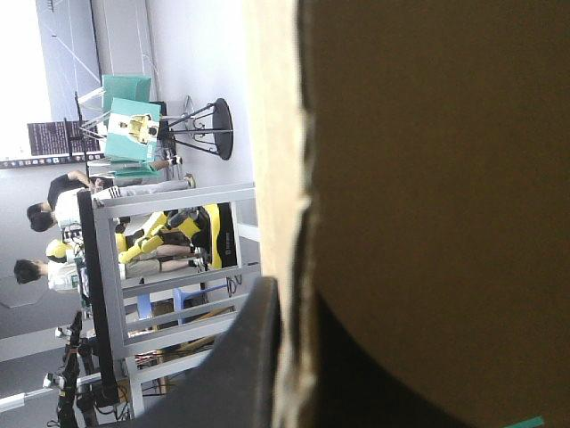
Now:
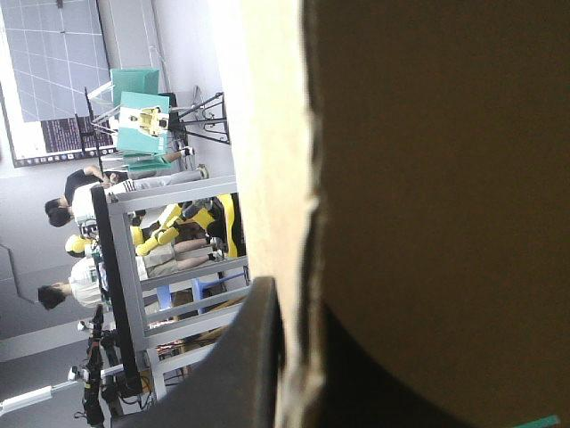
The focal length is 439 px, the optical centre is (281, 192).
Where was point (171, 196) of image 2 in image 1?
[157, 204]
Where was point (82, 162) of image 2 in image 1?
[67, 167]
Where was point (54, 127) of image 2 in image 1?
[41, 130]
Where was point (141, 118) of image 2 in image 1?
[130, 124]
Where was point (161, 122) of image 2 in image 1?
[151, 130]
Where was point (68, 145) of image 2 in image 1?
[54, 149]
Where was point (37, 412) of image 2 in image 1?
[9, 420]
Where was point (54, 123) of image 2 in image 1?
[41, 126]
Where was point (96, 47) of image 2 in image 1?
[88, 52]
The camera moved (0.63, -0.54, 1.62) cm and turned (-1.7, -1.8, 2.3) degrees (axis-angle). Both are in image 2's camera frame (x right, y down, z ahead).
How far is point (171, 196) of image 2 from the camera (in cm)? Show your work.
Same point in image 1: (157, 204)
Lens distortion: small
With the camera's turn undone = (157, 204) rotated by (1.7, 1.8, -2.3) degrees = (172, 196)
Shift in x = 172 - 171 = 1 px, too small to triangulate
Depth ≈ 213.4 cm
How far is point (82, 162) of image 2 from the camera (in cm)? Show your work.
Same point in image 1: (67, 167)
Lens distortion: small
With the camera's turn undone = (67, 167) rotated by (1.7, 1.8, -2.3) degrees = (82, 163)
Shift in y = 163 - 162 = 1 px, too small to triangulate
Depth ≈ 521.3 cm
